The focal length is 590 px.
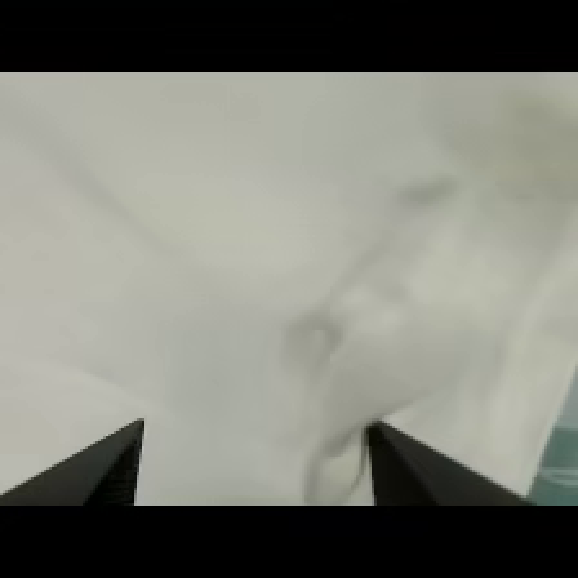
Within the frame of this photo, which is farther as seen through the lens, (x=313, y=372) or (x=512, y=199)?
(x=313, y=372)

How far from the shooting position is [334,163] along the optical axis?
178mm

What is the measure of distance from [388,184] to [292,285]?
5.1 cm

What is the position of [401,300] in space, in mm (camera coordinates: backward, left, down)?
(-192, -49, -7)

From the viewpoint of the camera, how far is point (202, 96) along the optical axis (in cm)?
18.6

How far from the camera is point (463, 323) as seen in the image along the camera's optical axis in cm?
18.7

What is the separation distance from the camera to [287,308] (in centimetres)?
21.5

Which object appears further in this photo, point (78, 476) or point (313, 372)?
point (313, 372)

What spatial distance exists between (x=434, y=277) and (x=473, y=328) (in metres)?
0.02

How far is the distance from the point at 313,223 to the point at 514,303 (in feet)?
0.21

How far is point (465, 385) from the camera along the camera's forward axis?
19.7 centimetres

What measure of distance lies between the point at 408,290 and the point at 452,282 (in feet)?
0.05

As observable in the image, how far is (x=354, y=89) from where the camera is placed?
0.16 meters

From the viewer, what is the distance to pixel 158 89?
0.19m

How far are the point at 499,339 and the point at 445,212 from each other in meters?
0.04

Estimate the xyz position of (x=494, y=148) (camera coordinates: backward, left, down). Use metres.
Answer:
(-0.155, -0.064, -0.045)

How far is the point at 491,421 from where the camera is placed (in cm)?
19.9

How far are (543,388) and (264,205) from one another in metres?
0.11

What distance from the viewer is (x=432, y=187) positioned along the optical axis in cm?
16.8

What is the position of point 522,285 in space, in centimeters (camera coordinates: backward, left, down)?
(-17.1, -7.8, -1.0)
